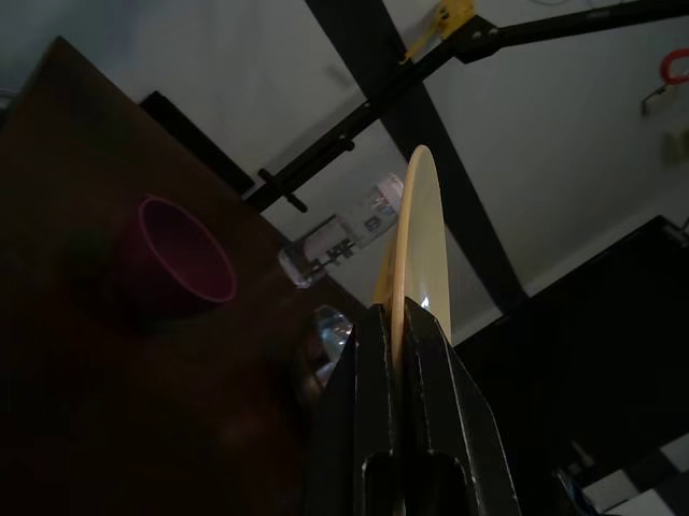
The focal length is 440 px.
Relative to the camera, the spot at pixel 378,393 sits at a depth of 7.7cm.
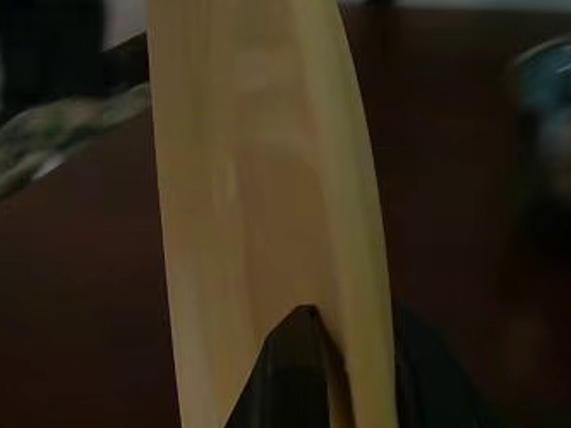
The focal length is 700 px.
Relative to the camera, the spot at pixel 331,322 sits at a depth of 8.8cm.
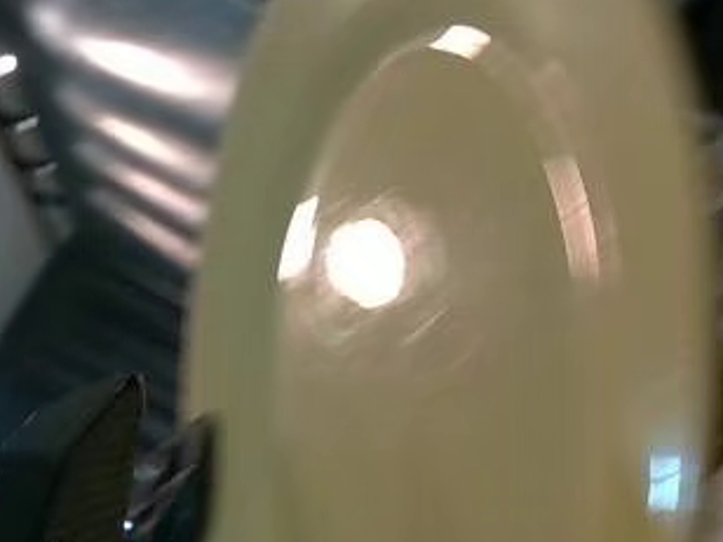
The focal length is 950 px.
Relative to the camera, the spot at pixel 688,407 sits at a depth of 9.9cm.
